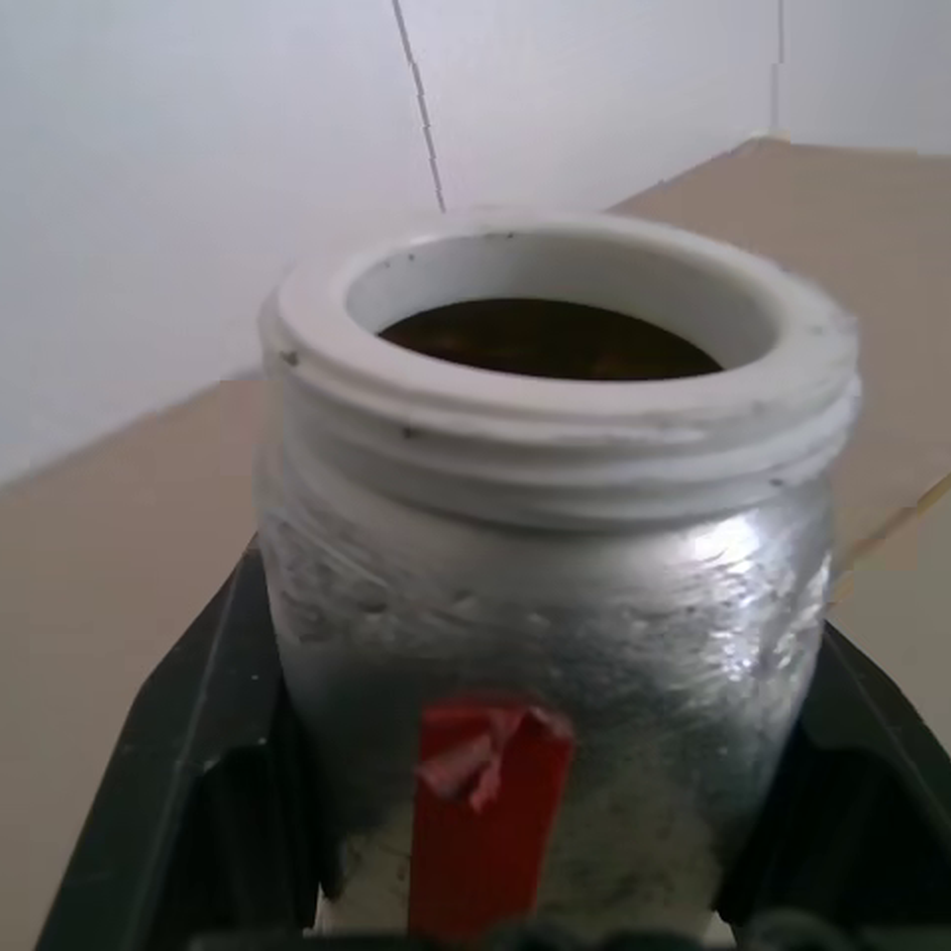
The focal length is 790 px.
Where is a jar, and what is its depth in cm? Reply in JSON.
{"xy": [601, 553], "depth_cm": 5.2}
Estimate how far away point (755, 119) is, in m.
0.79
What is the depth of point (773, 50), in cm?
76.7
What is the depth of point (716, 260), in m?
0.06
